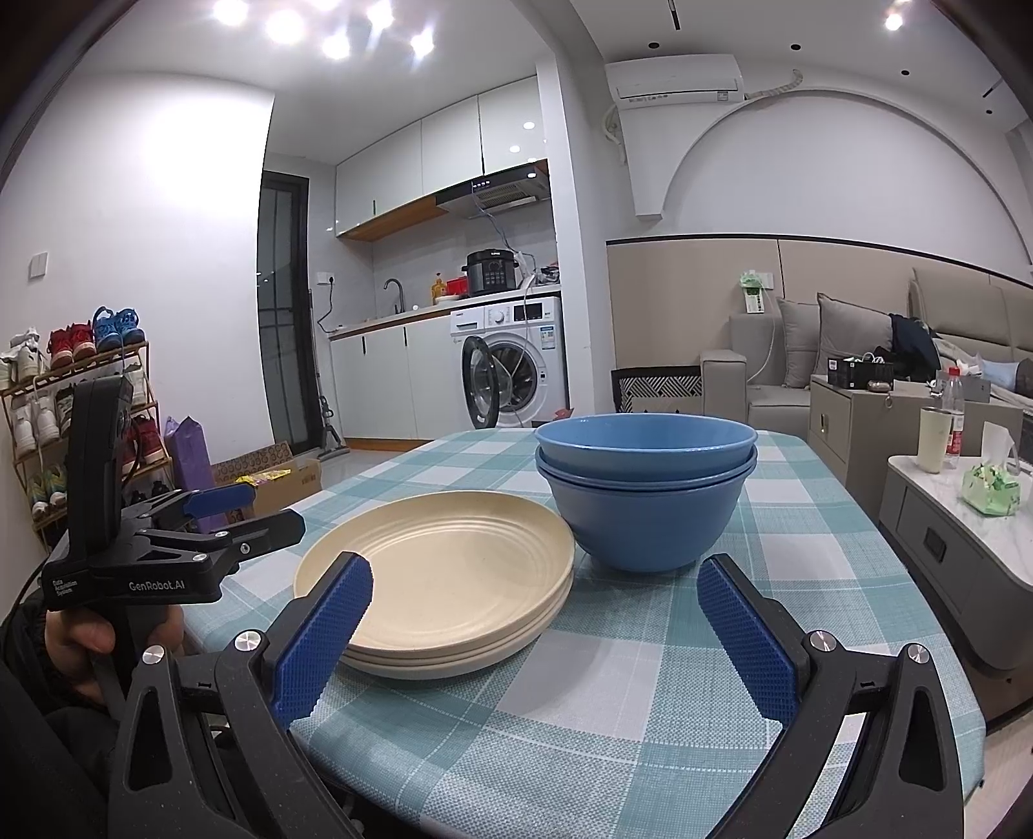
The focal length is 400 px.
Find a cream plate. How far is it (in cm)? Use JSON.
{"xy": [464, 566], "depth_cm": 28.4}
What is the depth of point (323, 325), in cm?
252.9
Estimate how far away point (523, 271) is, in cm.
213.0
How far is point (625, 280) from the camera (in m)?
2.16
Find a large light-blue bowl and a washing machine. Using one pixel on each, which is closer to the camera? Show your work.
Large light-blue bowl: at (636, 455), depth ≈ 21.4 cm
Washing machine: at (507, 344), depth ≈ 193.3 cm
Comparison: 21.4 < 193.3
Closer: large light-blue bowl
